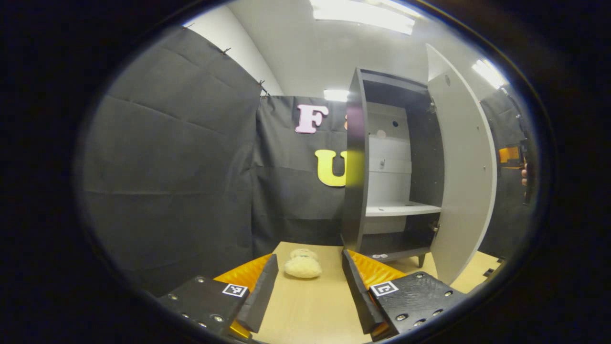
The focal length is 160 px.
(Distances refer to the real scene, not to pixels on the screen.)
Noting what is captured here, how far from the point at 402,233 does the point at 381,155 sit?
0.496 m

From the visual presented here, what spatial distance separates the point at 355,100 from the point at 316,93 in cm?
309.3

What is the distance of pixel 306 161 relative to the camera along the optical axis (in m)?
1.184

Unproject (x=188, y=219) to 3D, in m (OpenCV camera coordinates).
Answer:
(-0.556, 0.251, 0.542)

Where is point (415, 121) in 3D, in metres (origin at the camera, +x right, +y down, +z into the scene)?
(0.613, -0.327, 0.632)

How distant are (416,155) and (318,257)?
0.798 m

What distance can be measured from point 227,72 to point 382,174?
48.88 inches

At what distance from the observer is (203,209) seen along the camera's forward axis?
64.9 centimetres

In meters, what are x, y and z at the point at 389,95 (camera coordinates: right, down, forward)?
(0.435, -0.450, 0.595)

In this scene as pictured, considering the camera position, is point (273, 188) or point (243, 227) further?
point (273, 188)

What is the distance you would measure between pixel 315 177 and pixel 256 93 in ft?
3.295

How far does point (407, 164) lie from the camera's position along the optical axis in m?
0.710

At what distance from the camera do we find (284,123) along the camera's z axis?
4.118 ft

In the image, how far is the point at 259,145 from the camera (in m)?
1.146

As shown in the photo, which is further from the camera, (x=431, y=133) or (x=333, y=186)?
(x=333, y=186)

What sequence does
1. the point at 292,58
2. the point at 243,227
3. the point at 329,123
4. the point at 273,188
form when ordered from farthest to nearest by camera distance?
the point at 292,58 → the point at 329,123 → the point at 273,188 → the point at 243,227

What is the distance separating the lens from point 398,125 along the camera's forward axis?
72.6 centimetres

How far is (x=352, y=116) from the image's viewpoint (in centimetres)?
62.6

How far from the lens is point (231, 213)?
2.799ft

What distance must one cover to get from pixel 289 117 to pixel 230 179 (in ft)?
2.654

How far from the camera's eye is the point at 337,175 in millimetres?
1190

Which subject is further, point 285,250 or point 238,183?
point 238,183

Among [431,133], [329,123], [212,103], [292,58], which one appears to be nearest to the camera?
[431,133]
